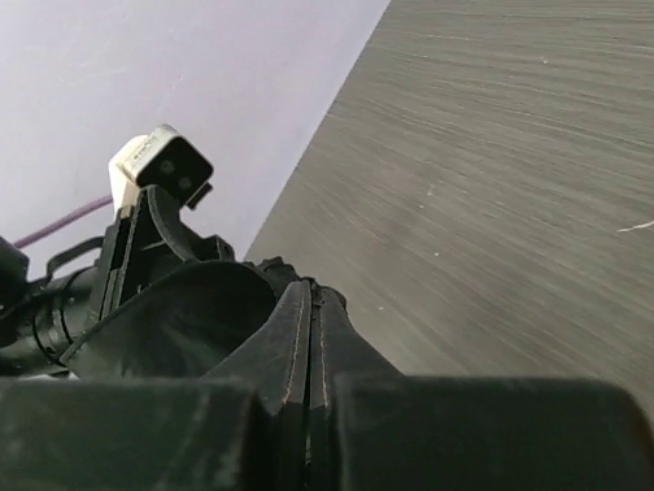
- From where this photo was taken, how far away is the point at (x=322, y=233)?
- 57.7 cm
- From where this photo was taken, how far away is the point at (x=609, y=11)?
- 39.6 cm
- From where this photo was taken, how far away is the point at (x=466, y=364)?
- 38.6 cm
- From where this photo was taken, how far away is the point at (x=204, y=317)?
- 22.1 cm
